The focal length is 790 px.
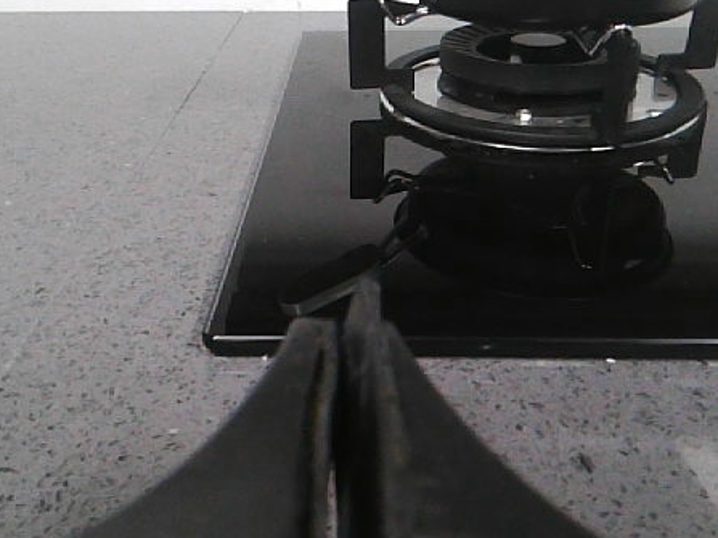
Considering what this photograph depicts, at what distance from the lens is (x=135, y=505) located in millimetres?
69

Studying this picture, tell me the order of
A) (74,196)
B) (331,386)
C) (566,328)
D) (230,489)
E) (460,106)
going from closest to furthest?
(230,489)
(331,386)
(566,328)
(74,196)
(460,106)

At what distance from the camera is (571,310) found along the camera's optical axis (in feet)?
0.879

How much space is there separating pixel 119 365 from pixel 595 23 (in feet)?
0.819

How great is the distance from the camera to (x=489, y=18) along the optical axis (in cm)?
36.2

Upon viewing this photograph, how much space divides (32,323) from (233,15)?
47.5cm

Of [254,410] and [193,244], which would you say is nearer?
[254,410]

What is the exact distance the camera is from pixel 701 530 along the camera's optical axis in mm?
193

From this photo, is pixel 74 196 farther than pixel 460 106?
No

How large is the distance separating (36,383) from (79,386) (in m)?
0.014

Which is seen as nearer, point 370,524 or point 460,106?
point 370,524

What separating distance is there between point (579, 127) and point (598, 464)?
21.6 centimetres

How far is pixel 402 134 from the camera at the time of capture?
1.345 ft

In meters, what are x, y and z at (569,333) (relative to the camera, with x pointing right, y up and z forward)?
(0.068, -0.020, 0.257)

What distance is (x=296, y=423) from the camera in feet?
0.286

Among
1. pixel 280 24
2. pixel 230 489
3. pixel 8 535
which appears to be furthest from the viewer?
pixel 280 24

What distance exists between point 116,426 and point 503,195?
0.636 ft

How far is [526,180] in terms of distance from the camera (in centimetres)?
35.8

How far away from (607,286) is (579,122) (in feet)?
0.455

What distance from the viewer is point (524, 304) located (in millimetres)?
272

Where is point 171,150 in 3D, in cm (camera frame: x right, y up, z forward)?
(-9.7, 6.2, 40.4)

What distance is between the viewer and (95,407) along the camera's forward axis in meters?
0.232

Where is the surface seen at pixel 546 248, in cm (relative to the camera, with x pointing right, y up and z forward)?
(7.3, 0.8, 30.6)
